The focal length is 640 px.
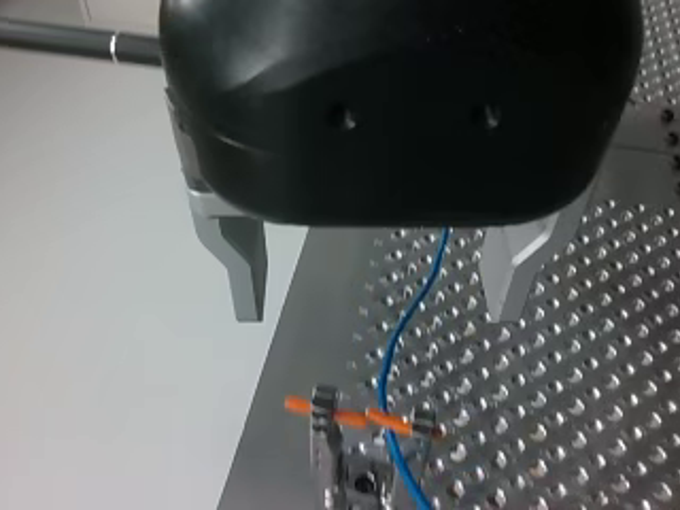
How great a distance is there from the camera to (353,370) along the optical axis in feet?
1.194

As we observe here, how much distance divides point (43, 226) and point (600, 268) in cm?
37.8

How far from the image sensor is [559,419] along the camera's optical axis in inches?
13.64

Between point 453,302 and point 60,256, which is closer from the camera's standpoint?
point 453,302

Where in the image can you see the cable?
[404, 321]

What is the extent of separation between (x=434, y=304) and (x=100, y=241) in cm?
23.0

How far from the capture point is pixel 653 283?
1.349 feet

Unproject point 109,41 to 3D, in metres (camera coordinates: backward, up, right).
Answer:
(-0.653, 0.214, -0.231)

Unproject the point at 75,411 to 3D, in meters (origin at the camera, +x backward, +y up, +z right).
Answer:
(-0.348, -0.085, -0.144)

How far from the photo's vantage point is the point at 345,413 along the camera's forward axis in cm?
16.8

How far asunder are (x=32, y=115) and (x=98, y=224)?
0.549ft

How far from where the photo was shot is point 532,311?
15.59 inches

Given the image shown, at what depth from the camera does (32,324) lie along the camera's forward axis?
0.390 metres

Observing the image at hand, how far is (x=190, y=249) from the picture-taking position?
1.431ft

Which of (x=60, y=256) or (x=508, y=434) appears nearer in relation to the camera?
(x=508, y=434)

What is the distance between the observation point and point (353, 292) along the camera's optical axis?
403 millimetres

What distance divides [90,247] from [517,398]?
0.291 meters

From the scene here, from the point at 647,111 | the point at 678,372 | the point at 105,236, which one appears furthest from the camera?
the point at 647,111
